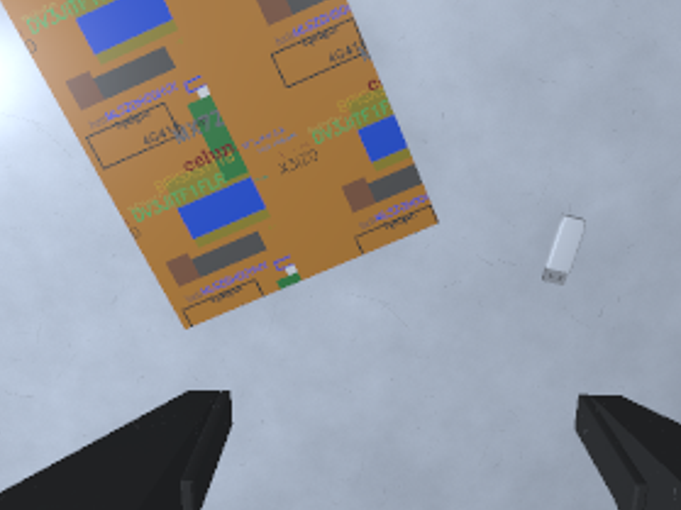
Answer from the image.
Input: Find the distance between the book near (206, 57) and the camera. Measure in mm. Answer in a sentence.
Output: Its depth is about 277 mm.
Input: Taking 800 mm as the threshold, is point (540, 286) beyond it from the camera?
Output: No
Input: Of the plug near (562, 250) and point (52, 15), which has the smaller depth? Answer in a sentence.
Output: Point (52, 15) is closer to the camera.
Input: So is point (577, 130) further from the camera than 400 mm, would you say?
Output: No
Input: Judge whether point (416, 211) lies more than 170 mm away from the camera.
Output: Yes
Input: Which is closest to the camera between point (364, 269) and point (74, 93)? Answer in a sentence.
Output: I'd say point (74, 93).
Input: Please report the distance between the lens and point (467, 196). Measure in mm. Tell me briefly.
Output: Looks like 327 mm.
